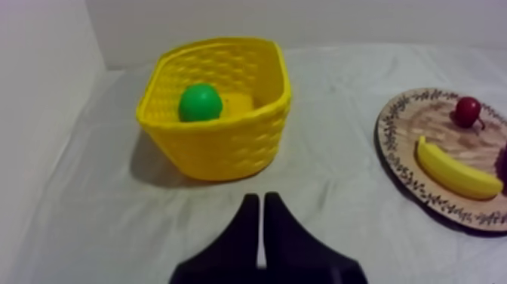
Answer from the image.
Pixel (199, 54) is 9 cm above the work surface.
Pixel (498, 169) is 0 cm above the work surface.
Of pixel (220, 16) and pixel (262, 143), pixel (220, 16) is higher.
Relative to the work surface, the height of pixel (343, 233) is 0 cm.
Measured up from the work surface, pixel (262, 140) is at 7 cm.
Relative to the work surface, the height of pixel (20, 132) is 10 cm.
